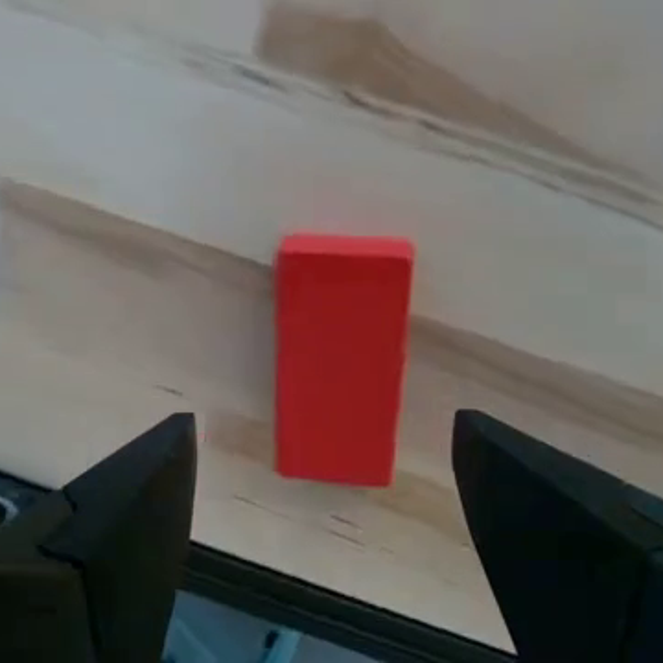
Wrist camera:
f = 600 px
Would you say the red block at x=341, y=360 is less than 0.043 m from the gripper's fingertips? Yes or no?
yes
